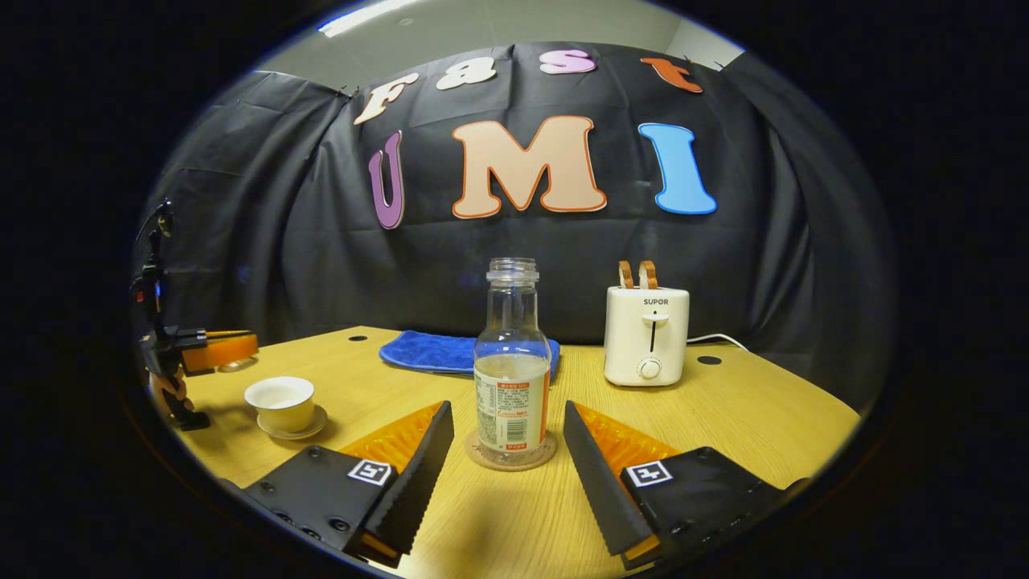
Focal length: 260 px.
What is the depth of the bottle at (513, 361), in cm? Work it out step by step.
Actual size ≈ 5.4 cm
Endpoints: (474, 361), (550, 361)
Apparent size = 550 − 474 = 76 px
Distance = focal length × actual size ÷ apparent size = 260 × 5.4 ÷ 76 = 18.5 cm
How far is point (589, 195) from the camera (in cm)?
53.2
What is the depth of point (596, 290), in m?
0.57
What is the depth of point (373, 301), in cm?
76.5
